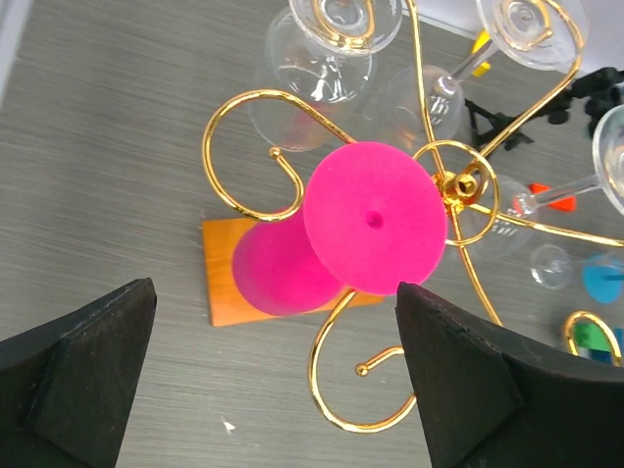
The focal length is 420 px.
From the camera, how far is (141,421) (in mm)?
439

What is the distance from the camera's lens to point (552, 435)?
2.61 inches

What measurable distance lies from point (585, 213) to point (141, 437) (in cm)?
71.1

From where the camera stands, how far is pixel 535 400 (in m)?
0.07

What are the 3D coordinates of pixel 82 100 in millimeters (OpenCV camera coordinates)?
(-268, -156, 475)

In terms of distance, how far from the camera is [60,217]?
0.45 m

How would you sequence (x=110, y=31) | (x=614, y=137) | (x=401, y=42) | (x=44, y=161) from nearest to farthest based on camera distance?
1. (x=614, y=137)
2. (x=44, y=161)
3. (x=110, y=31)
4. (x=401, y=42)

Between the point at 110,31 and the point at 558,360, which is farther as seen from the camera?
the point at 110,31

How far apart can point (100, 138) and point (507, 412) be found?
1.659 feet

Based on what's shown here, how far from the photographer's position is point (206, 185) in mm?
506

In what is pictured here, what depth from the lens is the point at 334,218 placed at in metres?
0.20

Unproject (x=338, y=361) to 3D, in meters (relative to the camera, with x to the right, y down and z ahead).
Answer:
(0.031, 0.156, 0.522)

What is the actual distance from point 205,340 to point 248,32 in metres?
0.40

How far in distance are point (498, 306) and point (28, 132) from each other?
0.64 m

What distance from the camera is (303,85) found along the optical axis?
23.5cm

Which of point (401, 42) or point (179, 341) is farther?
point (401, 42)

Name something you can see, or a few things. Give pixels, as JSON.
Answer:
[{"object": "pink wine glass", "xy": [371, 230]}]

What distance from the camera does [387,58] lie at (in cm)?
62.6
